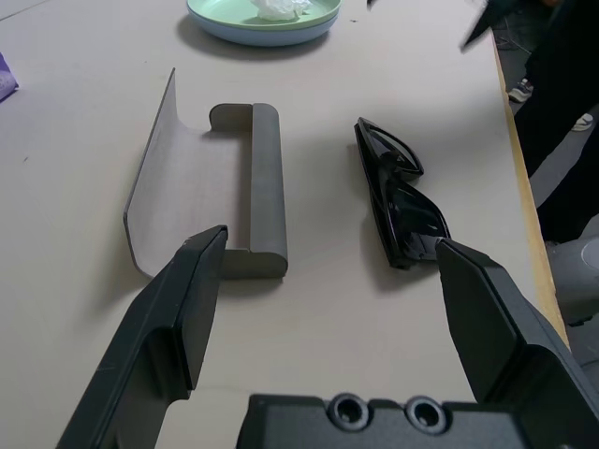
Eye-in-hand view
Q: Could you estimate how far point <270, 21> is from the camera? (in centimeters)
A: 46.1
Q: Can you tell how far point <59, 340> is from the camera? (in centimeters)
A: 19.4
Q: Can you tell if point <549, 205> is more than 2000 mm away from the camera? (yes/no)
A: no
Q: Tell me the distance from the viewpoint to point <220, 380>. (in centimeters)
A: 18.8
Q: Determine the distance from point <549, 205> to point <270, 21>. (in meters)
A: 0.977
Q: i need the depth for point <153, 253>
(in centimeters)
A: 23.1
